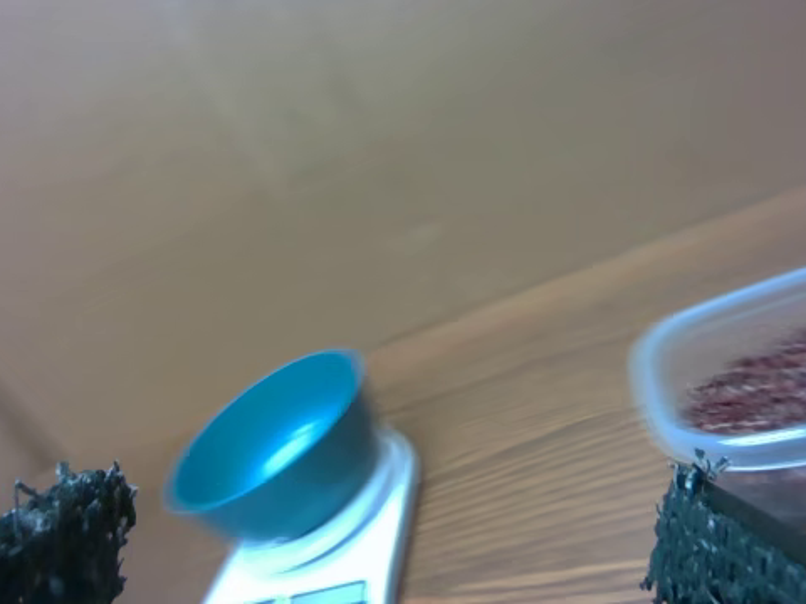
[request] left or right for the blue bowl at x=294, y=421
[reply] Left.
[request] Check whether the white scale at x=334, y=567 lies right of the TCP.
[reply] Nope.
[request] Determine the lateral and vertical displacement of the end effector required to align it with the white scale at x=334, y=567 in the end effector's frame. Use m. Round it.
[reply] 0.04 metres left; 0.24 metres down.
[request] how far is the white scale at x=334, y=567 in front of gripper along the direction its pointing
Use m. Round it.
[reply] 0.18 metres.
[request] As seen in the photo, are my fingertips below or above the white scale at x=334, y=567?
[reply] Above.
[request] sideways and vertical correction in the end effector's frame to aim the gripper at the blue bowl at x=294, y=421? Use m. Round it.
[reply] 0.10 metres left; 0.23 metres down.
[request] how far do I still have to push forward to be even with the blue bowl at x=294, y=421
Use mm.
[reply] 322 millimetres.
